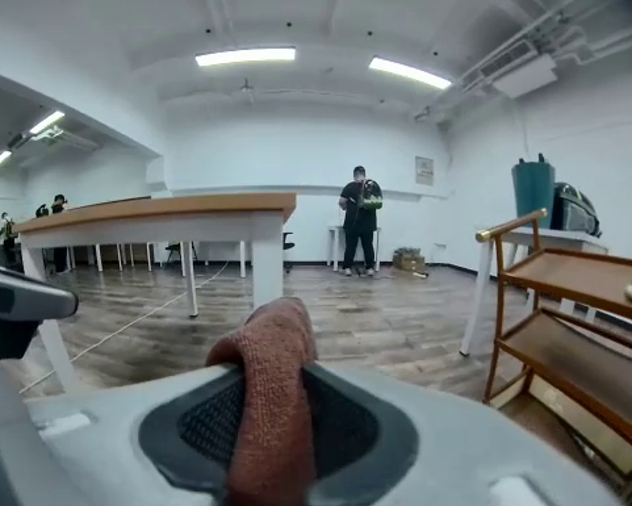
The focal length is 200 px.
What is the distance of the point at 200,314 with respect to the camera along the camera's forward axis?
1410 millimetres

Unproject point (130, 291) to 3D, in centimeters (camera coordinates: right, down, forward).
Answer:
(-216.3, 43.9, 170.4)

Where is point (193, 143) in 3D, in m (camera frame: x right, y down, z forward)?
(-2.133, -2.027, 2.925)

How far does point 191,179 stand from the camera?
9.931 feet

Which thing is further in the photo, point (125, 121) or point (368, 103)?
point (368, 103)

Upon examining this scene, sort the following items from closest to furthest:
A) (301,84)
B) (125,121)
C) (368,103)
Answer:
(125,121), (301,84), (368,103)

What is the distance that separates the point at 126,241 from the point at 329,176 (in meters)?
3.513

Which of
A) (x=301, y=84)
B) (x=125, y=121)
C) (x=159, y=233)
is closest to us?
(x=159, y=233)

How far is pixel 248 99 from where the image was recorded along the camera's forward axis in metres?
2.885

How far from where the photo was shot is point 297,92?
2.880 metres

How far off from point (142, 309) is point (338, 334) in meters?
1.690

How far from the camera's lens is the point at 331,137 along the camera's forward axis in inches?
132.02

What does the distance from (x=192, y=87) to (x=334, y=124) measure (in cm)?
255.9

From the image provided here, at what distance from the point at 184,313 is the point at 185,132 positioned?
11.067ft

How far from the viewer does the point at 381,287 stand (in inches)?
96.75

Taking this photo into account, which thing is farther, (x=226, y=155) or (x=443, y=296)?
(x=226, y=155)

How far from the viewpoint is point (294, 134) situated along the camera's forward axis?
323.7 centimetres

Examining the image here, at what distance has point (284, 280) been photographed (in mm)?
2618

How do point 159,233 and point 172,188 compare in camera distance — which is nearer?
point 159,233

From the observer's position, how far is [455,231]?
3.772 metres

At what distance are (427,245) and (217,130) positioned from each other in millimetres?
4637

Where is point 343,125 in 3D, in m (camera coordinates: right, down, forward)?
(0.562, -2.327, 3.350)

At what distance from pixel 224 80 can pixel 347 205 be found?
2894mm
